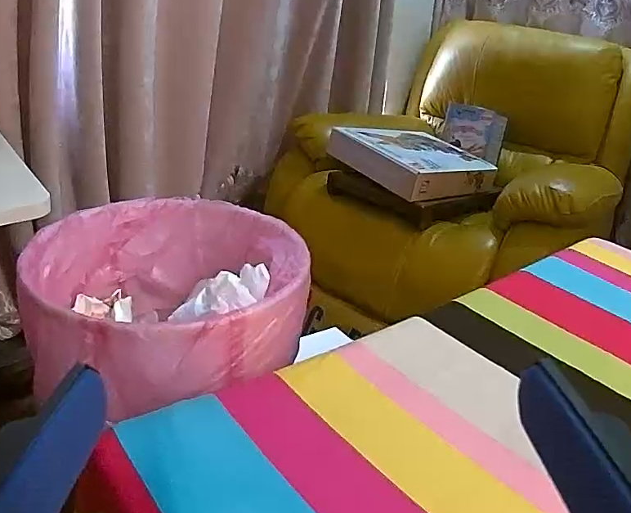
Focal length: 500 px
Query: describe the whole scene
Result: A surface with multicoloured stripes fills the foreground between two dark gripper fingers. Behind it on the left is a bin with a pink liner and some crumpled white material inside. A shiny yellow armchair with boxes on it stands at the right, in front of pale pinkish curtains.
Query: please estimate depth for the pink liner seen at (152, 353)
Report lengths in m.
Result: 0.288
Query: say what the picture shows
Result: A gripper's view over a striped surface, with a pink-lined bin and a mustard-yellow armchair holding boxes behind it.
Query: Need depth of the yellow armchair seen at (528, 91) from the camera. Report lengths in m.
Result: 1.432
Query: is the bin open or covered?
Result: The bin is open at the top.
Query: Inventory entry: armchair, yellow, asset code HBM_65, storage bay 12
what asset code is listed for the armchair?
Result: The listed asset code is HBM_65.
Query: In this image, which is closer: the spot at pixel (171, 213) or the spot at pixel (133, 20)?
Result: spot at pixel (171, 213)
